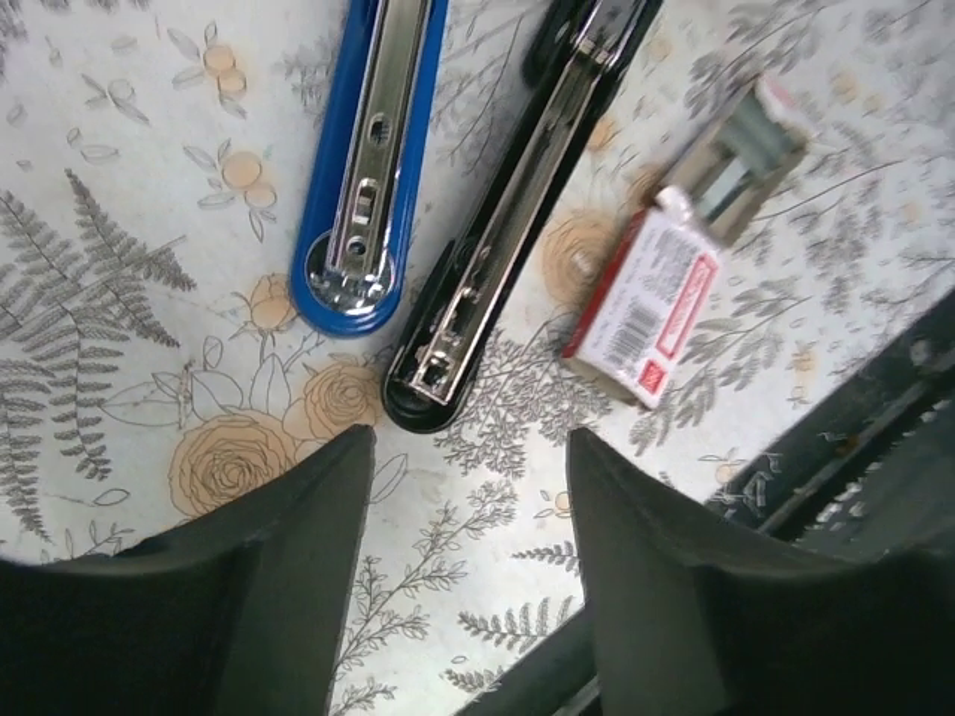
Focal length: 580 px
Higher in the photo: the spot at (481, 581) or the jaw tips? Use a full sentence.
In the photo, the jaw tips appear higher than the spot at (481, 581).

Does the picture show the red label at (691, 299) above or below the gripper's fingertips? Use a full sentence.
In the picture, the red label at (691, 299) is above the gripper's fingertips.

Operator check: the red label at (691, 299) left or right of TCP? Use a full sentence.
The side of the gripper that the red label at (691, 299) is on is the right.

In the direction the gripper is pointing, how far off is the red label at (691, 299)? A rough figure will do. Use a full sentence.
Looking down the gripper's axis, the fingertips are behind the red label at (691, 299) by 3 inches.

